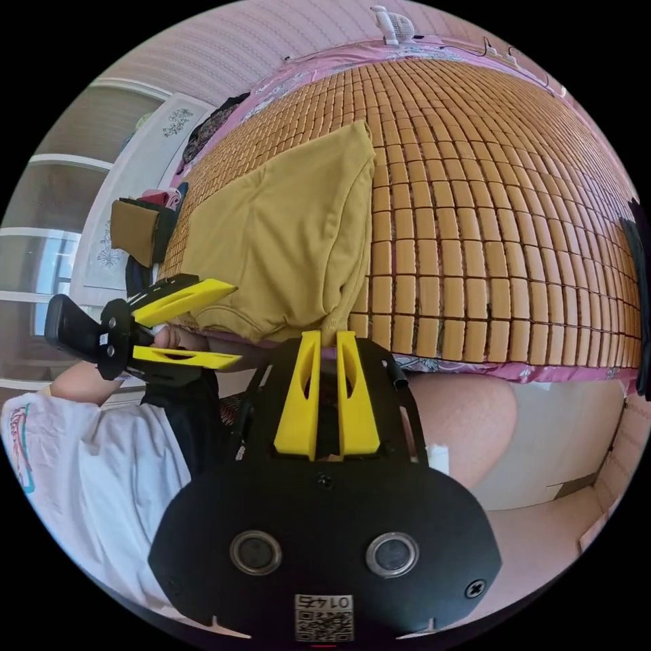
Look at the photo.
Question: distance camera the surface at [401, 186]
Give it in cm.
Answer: 16.9 cm

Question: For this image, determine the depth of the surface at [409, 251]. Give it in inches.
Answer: 6.6 in

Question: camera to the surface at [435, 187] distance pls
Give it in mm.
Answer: 151 mm

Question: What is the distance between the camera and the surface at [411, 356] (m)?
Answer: 0.178 m

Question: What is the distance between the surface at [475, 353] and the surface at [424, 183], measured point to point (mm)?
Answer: 187 mm

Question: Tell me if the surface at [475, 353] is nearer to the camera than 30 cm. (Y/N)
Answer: Y

